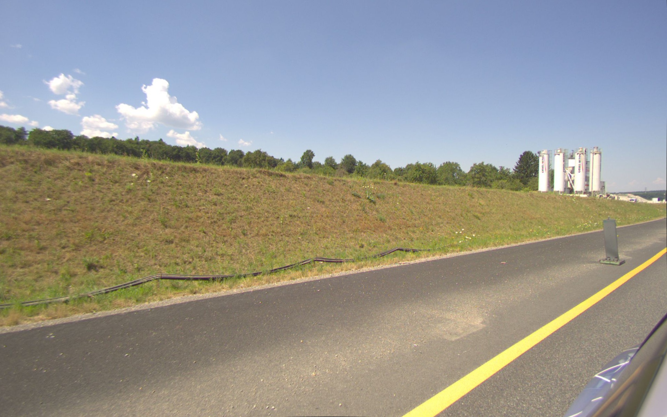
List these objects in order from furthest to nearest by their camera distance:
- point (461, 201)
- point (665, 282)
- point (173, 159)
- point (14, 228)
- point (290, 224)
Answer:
point (461, 201), point (173, 159), point (290, 224), point (14, 228), point (665, 282)

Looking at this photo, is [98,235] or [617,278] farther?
[98,235]

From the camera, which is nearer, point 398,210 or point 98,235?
point 98,235

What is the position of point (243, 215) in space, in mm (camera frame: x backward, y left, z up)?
(-11689, 2917, -363)

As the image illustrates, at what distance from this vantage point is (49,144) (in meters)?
11.0

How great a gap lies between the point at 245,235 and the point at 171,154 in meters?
4.56

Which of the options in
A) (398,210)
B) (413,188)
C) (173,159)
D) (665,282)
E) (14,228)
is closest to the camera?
(665,282)

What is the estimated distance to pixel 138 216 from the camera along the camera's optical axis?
31.8 feet

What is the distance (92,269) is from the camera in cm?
764

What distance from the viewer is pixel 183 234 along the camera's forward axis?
9732mm

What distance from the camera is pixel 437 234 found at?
54.6 feet

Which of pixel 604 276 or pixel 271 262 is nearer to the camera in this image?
pixel 604 276

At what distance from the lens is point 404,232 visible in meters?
15.5

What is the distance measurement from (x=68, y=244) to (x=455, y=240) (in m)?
14.4

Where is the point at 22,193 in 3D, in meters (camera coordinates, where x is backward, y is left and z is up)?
(-8.81, 7.83, 0.27)

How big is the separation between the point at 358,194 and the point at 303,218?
15.6 ft

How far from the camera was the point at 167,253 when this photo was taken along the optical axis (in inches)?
350

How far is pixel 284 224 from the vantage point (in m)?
12.2

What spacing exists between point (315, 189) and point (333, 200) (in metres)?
0.96

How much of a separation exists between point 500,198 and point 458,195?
6.06 metres

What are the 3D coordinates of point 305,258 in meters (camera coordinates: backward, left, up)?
(-10.40, 0.71, -1.57)

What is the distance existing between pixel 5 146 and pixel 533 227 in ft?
89.3

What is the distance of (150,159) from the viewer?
12350 mm
